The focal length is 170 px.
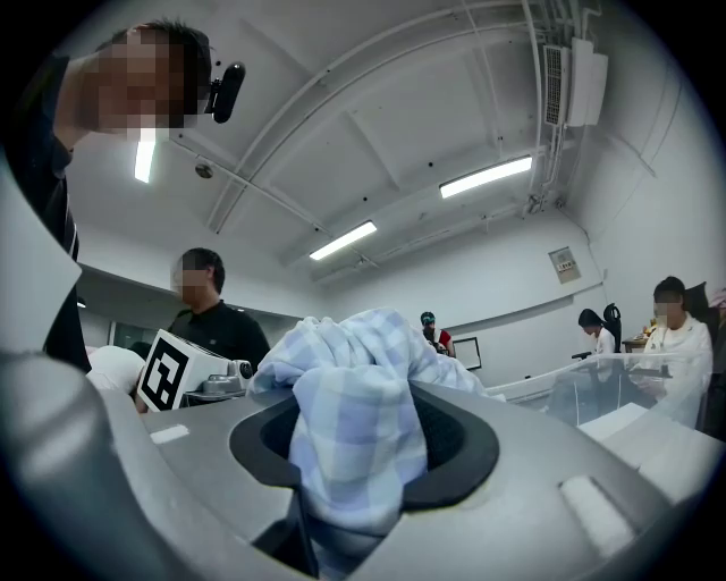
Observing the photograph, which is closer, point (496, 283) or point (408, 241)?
point (496, 283)

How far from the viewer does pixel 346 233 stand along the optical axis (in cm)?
229.0

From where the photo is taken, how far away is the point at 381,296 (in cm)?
349.1

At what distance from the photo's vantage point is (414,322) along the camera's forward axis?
119.18 inches

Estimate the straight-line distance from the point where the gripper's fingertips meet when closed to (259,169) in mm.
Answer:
2555

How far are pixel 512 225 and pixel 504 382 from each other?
2640 mm

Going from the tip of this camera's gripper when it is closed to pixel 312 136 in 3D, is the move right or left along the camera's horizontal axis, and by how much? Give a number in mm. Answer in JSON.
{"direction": "left", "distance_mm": 550}

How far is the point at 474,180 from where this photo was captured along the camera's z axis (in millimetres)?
1519

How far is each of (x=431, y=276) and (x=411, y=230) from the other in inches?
35.99

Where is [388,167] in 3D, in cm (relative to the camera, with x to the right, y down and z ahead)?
(31.8, -158.8, 186.4)

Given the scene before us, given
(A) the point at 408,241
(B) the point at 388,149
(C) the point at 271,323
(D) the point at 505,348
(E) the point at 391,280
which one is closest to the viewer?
(B) the point at 388,149

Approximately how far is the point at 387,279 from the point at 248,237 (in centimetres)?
285.6

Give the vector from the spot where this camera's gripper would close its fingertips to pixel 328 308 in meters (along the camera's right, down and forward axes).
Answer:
(-0.871, 0.320, 4.141)

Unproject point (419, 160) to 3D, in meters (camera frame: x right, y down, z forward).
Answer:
(0.732, -1.743, 1.860)

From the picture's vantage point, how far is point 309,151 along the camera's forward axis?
1663mm

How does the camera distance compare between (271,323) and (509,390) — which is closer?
(509,390)

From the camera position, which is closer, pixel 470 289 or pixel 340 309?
pixel 470 289

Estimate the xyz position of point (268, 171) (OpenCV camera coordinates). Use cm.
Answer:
(-117.8, -150.7, 170.3)

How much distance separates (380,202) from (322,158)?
101.1 centimetres

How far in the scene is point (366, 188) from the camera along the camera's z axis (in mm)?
2277

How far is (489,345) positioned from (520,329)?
0.549 m

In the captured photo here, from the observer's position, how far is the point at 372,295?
11.865 ft

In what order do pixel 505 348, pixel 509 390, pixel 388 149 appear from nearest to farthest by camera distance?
pixel 509 390 → pixel 388 149 → pixel 505 348

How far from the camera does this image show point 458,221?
2.508 meters

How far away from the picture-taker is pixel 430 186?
78.32 inches

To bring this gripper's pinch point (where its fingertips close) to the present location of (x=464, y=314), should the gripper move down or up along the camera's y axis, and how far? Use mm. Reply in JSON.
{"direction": "down", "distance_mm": 304}

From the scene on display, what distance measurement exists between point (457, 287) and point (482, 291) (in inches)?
16.49
